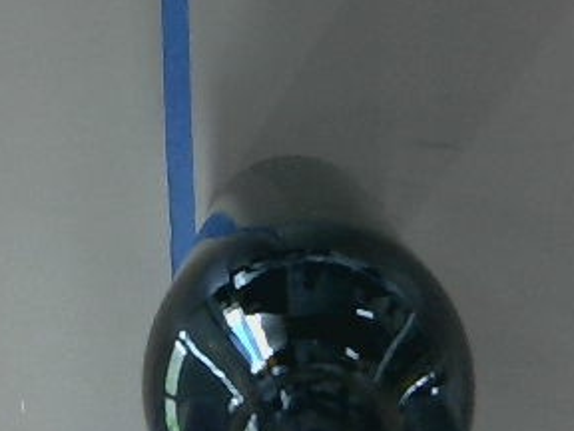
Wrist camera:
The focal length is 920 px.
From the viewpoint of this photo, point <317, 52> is 13.4 in away.
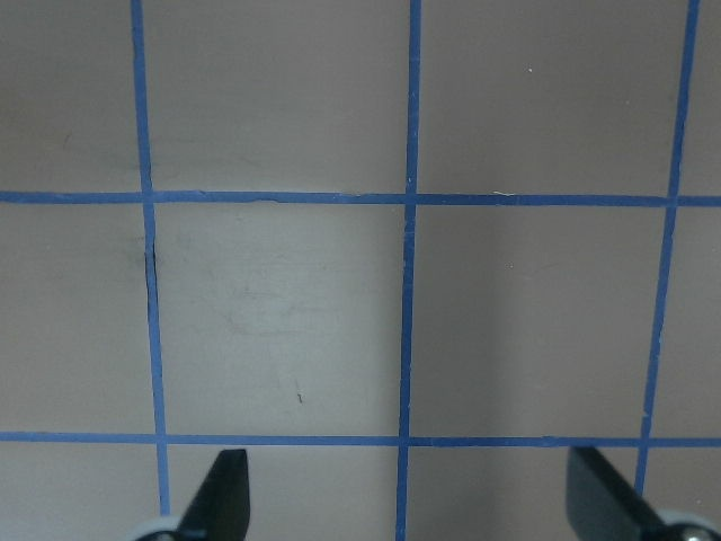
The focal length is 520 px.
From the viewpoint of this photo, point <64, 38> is 17.8 in away.
